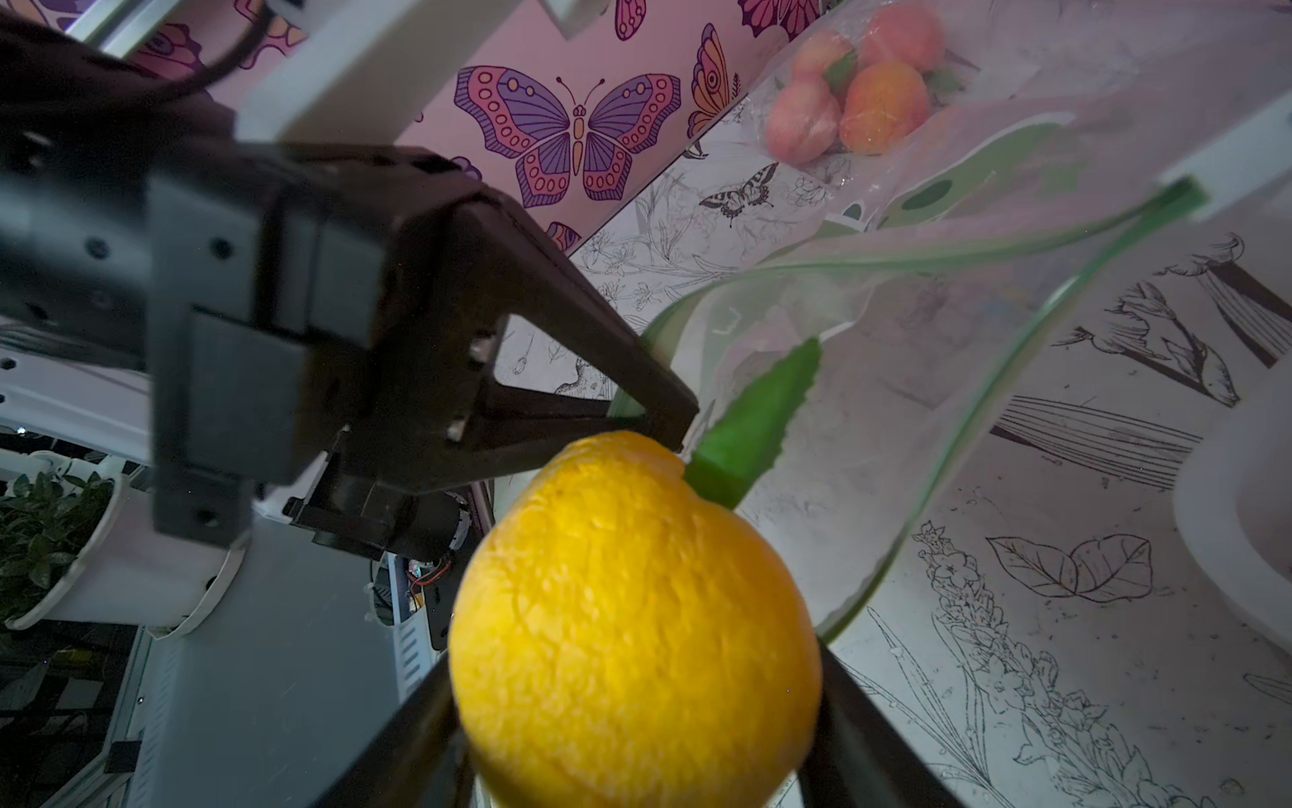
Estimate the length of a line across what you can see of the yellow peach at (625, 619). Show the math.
True size ≈ 5.9 cm
Edge pixels: (452, 619), (811, 619)
Apparent size = 811 - 452 = 359 px
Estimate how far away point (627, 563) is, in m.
0.070
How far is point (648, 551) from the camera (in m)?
0.071
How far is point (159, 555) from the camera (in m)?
0.546
